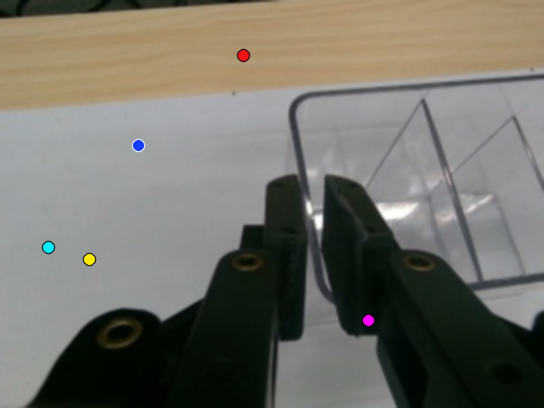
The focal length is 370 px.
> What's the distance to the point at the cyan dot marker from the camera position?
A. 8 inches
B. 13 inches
A.
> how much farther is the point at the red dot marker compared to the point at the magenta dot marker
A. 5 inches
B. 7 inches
B.
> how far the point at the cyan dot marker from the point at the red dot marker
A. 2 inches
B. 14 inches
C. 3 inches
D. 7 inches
D.
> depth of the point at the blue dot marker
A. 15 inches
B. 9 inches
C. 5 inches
B.
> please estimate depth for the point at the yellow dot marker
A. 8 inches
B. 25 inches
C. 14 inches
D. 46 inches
A.
